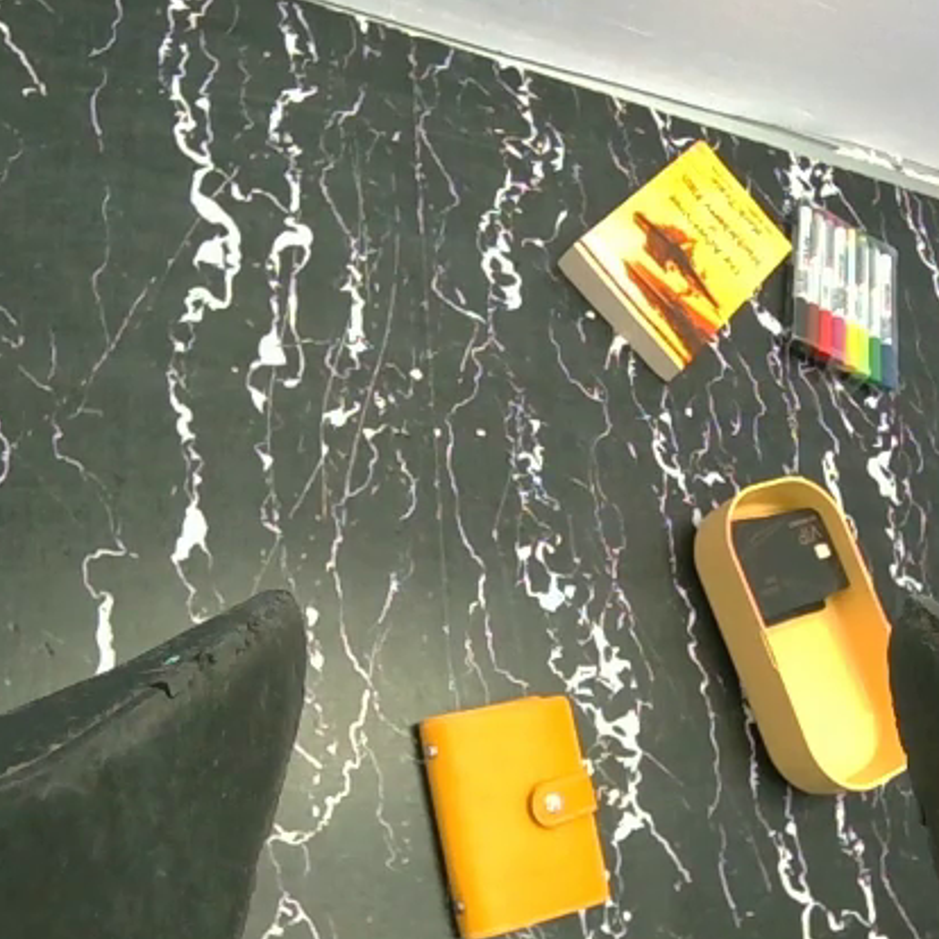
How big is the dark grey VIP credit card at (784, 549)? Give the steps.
Real span ≈ 6.3 cm
Edge pixels: (771, 515), (808, 610)
Span in pixels = √((808 − 771)² + (610 − 515)²) = 102 px
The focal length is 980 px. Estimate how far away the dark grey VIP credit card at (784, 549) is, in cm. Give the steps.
Depth = focal length × real span ÷ span in pixels = 980 × 6.3 ÷ 102 = 60.5 cm
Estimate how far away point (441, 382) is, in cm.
56.3
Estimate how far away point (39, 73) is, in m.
0.50
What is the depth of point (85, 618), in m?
0.43
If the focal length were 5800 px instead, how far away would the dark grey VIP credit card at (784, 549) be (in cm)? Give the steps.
Depth = focal length × real span ÷ span in pixels = 5800 × 6.3 ÷ 102 = 358.2 cm
